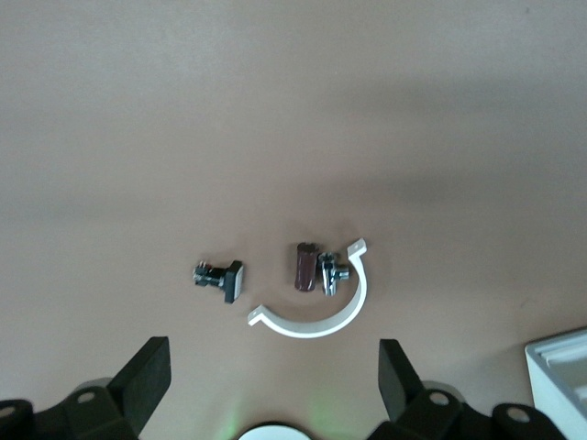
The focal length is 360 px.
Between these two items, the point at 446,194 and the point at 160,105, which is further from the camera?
the point at 446,194

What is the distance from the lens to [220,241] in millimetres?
474

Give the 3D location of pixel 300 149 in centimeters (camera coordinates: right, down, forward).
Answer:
(0.5, -8.8, 42.4)

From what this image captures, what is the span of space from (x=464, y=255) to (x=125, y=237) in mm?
459

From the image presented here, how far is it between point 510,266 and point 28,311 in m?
0.696

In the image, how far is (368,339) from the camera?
1.784 feet

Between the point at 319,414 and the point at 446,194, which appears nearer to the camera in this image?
the point at 446,194

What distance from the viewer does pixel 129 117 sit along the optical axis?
1.337 ft

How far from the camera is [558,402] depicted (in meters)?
0.490

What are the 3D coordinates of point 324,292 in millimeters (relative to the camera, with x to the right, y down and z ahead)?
(38, 95, 490)

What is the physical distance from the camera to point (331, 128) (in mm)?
414

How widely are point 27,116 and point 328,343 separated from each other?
494 mm

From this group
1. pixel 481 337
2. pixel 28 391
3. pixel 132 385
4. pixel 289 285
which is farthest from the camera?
pixel 28 391

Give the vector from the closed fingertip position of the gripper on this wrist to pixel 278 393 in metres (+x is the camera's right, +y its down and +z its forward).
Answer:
(-0.020, 0.221, 0.426)

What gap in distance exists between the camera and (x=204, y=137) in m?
0.418

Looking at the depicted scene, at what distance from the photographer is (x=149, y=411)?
0.129 m

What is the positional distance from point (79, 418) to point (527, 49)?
485 millimetres

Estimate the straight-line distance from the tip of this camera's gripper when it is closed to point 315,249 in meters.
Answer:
0.299

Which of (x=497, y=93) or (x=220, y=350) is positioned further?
(x=220, y=350)

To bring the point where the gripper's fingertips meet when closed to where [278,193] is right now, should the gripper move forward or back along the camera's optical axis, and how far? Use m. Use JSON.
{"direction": "forward", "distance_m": 0.282}

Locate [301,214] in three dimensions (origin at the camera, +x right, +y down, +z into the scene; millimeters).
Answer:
(6, -13, 458)

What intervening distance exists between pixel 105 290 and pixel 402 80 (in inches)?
18.87

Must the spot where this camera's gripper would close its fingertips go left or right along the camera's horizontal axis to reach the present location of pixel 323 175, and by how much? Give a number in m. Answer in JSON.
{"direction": "right", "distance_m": 0.043}

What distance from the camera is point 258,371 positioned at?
570 mm

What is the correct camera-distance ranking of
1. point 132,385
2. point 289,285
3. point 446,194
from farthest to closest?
point 289,285
point 446,194
point 132,385

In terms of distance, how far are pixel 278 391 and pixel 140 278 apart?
0.292 m

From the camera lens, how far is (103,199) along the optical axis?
44.8 centimetres
